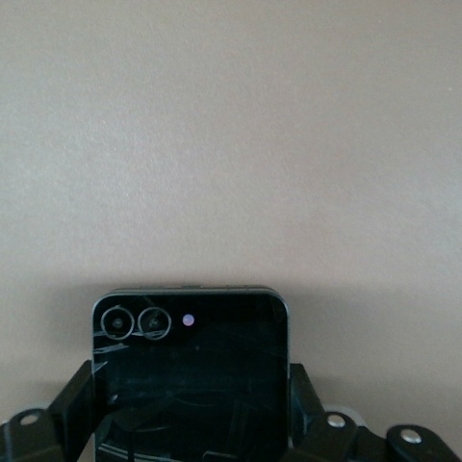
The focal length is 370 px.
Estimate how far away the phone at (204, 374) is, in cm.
13.2
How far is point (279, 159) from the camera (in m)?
0.175
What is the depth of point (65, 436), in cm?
11.8
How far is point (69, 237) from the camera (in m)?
0.166
